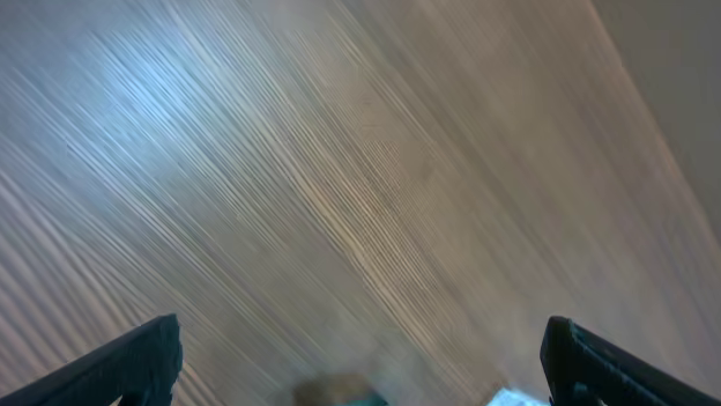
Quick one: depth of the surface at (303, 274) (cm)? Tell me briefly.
It's 26.5 cm away.
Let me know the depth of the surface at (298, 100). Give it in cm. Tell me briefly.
27.3 cm or so.
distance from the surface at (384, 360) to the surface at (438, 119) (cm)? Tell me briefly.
About 19.8 cm, straight-line.
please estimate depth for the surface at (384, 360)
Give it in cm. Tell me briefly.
It's roughly 28.3 cm from the lens.
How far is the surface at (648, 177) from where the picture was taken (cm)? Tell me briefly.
Around 42.1 cm.
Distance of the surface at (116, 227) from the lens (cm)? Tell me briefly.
Close to 22.5 cm.
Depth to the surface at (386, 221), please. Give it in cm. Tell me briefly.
I'd say 29.2 cm.
